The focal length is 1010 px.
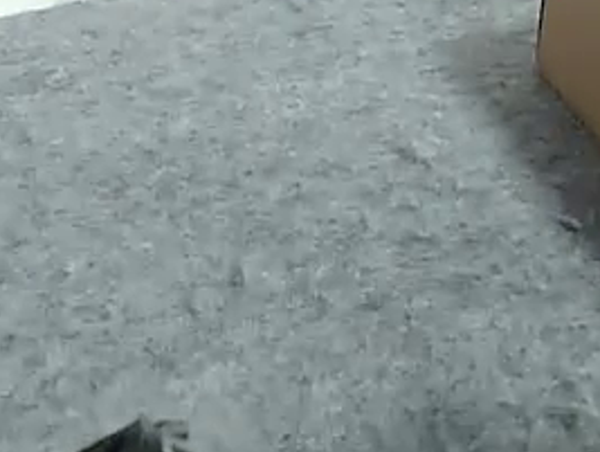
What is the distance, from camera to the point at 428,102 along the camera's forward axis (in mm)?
362

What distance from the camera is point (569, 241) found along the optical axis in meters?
0.299

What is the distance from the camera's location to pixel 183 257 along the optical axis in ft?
1.001

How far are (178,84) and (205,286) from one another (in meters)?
0.116

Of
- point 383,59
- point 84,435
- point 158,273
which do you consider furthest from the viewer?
point 383,59

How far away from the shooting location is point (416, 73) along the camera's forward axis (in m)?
0.376

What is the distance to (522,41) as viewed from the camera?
38.7 centimetres

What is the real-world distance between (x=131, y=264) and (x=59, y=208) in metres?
0.041

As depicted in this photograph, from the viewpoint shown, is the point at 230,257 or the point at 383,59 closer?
the point at 230,257

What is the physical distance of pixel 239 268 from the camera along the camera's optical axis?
29.9 centimetres

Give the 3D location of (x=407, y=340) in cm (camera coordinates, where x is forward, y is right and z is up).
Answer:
(27.3, 2.9, -3.1)

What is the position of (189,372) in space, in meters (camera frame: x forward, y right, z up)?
(0.268, -0.029, -0.039)

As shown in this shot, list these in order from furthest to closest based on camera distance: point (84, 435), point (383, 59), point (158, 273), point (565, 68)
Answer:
1. point (383, 59)
2. point (565, 68)
3. point (158, 273)
4. point (84, 435)

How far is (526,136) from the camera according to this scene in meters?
0.342

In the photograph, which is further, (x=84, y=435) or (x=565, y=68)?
(x=565, y=68)

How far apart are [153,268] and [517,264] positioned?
4.16 inches

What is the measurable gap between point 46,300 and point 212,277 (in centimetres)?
5.0

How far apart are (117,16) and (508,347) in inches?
9.43

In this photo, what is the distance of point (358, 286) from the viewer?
0.953ft

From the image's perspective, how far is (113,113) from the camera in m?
0.371

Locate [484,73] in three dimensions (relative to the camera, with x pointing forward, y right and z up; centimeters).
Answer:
(37.3, 6.5, 5.4)

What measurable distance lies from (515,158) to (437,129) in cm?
3.0
